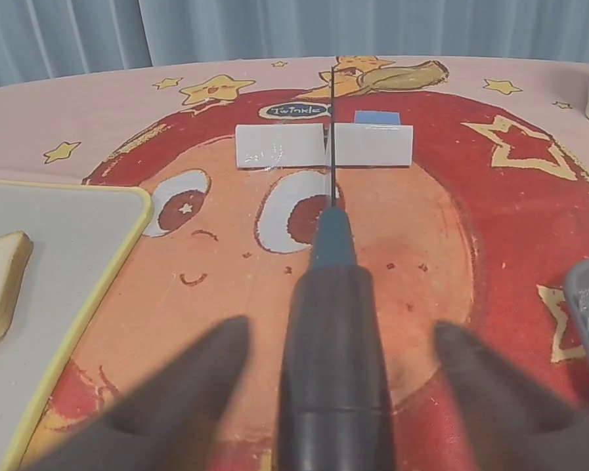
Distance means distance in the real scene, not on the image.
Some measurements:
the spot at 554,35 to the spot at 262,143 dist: 39 inches
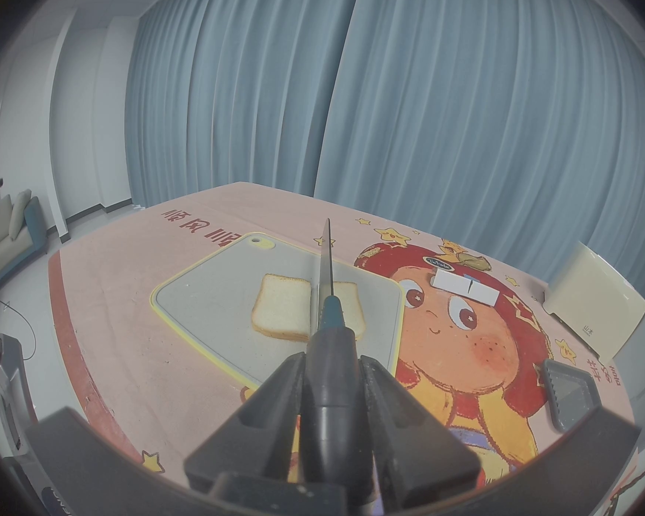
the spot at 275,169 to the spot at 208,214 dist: 32 inches
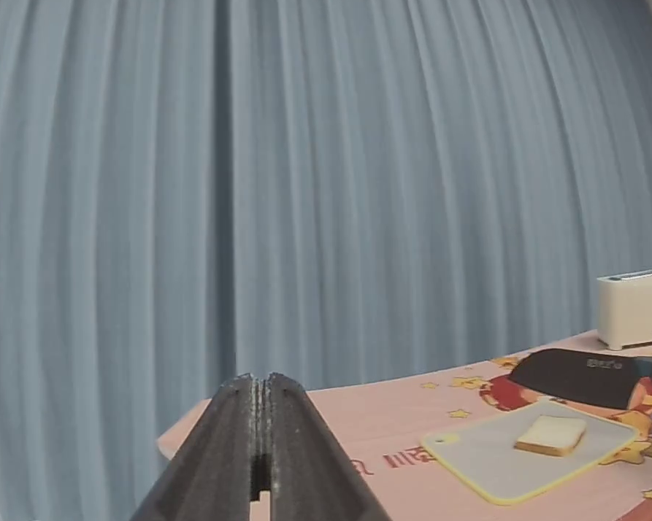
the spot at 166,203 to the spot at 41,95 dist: 25 inches
